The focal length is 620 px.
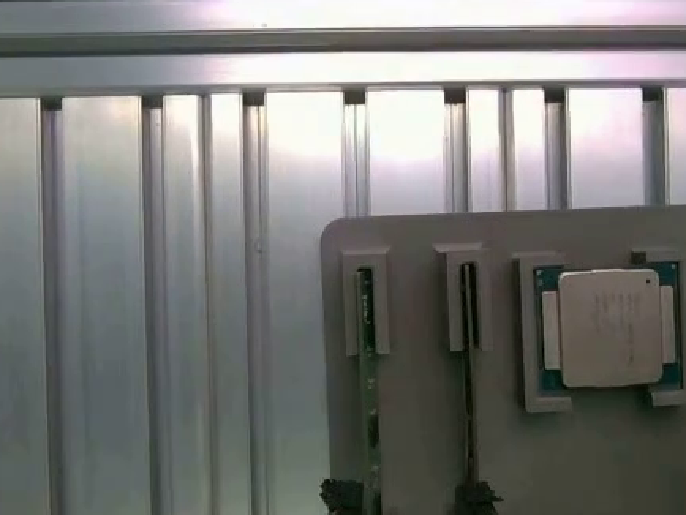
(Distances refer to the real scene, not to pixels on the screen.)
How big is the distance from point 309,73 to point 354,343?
109mm

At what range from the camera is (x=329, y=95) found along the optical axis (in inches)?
9.73

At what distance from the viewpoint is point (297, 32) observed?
24.7 centimetres

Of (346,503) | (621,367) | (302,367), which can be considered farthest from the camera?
(302,367)

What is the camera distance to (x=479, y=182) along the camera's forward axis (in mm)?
244

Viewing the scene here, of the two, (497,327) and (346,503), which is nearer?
(346,503)

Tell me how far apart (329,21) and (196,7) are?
53 mm

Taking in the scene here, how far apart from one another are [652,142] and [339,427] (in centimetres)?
16.9

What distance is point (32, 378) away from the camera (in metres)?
0.25

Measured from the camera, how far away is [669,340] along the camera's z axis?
221 mm

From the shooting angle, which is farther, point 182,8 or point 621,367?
point 182,8

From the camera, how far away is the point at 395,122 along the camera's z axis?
24.6 centimetres

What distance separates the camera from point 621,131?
0.795 ft

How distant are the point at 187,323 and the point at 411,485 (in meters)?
0.11

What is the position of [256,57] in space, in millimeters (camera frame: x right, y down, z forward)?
(-34, -79, 249)

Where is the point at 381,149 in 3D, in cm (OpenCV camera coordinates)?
(1.5, -4.2, 24.6)

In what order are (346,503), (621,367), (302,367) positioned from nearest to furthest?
(346,503) → (621,367) → (302,367)

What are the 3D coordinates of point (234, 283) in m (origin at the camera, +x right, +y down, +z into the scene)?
(-0.042, 0.010, 0.246)

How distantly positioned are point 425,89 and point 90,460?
7.75 inches

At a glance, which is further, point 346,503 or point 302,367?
point 302,367

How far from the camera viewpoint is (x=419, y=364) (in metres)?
0.23

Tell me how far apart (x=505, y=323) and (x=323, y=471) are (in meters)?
0.09

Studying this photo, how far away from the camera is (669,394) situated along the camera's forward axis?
0.22 meters
